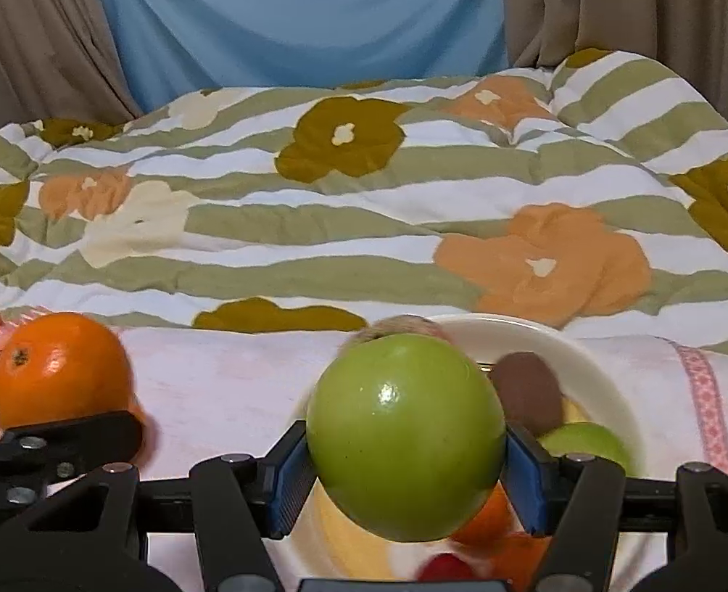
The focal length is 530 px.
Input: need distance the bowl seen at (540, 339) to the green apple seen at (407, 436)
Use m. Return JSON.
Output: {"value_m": 0.218}
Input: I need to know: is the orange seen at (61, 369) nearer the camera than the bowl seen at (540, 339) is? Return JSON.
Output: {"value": true}
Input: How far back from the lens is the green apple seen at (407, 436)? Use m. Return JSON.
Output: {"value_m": 0.109}
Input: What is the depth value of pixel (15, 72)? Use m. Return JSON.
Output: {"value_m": 1.345}
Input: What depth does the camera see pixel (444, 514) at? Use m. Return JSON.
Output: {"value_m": 0.111}
